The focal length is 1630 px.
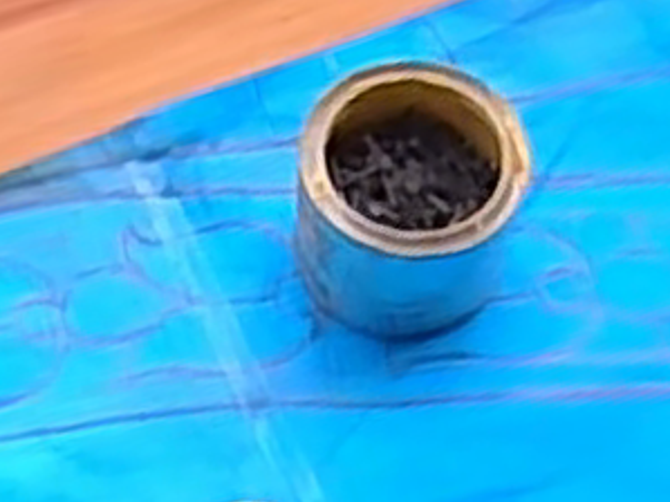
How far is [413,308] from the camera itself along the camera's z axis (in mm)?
567

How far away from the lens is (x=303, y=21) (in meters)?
0.636

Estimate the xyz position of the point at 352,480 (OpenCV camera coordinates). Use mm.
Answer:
(6, 76, 540)

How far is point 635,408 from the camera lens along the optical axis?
55.9 centimetres

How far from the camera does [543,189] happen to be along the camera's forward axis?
1.965ft

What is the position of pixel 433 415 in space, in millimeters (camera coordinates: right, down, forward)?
(33, 55, 555)

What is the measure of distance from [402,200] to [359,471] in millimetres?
93

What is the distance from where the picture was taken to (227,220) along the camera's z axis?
58.6 centimetres

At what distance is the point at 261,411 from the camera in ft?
1.818

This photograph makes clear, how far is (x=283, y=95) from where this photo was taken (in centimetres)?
61.2

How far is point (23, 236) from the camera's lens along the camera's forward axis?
0.578m

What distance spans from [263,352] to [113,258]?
0.209 ft

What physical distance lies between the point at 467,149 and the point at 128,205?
0.395ft

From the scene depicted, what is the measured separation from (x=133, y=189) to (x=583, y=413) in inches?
6.91

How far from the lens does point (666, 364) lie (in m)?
0.570

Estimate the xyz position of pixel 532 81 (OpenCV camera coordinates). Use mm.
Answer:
(72, -62, 623)
